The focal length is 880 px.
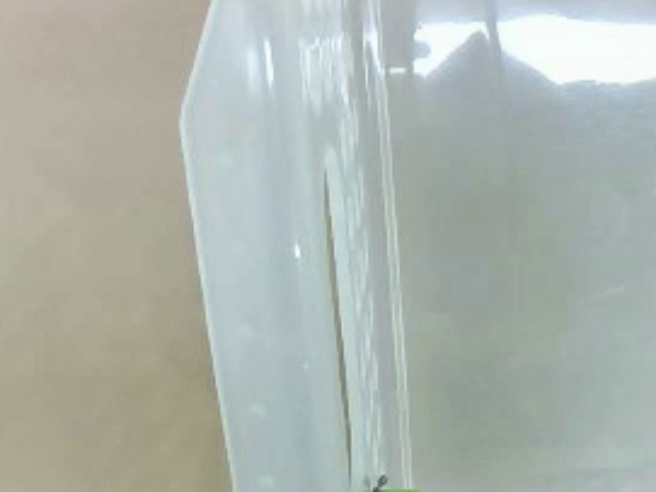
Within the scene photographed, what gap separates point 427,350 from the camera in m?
0.188

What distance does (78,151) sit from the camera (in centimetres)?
18.4

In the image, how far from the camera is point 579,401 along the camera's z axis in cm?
18.9

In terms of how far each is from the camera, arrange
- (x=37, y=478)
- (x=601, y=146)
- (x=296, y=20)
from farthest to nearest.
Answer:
(x=37, y=478) → (x=601, y=146) → (x=296, y=20)

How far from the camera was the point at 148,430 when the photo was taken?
20.1 cm

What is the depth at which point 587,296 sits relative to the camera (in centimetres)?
18.2

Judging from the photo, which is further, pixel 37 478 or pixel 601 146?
pixel 37 478

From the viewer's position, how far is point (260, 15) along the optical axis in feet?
0.297

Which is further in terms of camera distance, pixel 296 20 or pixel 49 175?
pixel 49 175

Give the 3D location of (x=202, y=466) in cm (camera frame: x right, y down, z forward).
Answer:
(-3.0, 5.2, 20.3)

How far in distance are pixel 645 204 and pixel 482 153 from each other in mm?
36

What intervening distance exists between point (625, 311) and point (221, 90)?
12.3 centimetres

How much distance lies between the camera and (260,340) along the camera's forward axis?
3.79 inches

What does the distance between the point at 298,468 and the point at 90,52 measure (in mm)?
112

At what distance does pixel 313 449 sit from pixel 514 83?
99 mm

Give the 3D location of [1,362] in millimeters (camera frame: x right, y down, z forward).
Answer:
(-79, 28, 201)

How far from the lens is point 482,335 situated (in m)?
0.187

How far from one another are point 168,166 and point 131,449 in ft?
0.229

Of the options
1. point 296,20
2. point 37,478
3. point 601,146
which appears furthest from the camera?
point 37,478

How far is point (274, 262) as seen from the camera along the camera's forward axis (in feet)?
0.312

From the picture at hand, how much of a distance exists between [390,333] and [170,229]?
0.052m

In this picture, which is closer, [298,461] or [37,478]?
[298,461]

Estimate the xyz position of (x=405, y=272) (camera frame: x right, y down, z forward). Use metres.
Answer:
(0.016, 0.006, 0.184)
